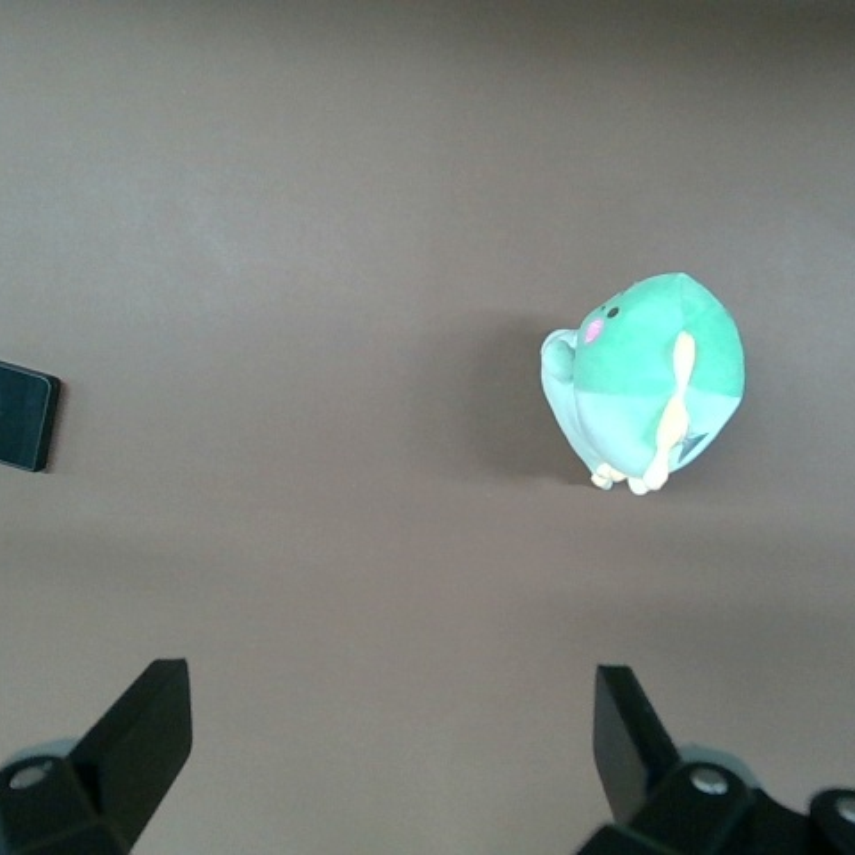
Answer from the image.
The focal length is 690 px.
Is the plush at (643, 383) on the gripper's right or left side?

right

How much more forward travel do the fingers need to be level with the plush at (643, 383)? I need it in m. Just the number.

0.244

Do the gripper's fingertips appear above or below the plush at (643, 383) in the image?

below

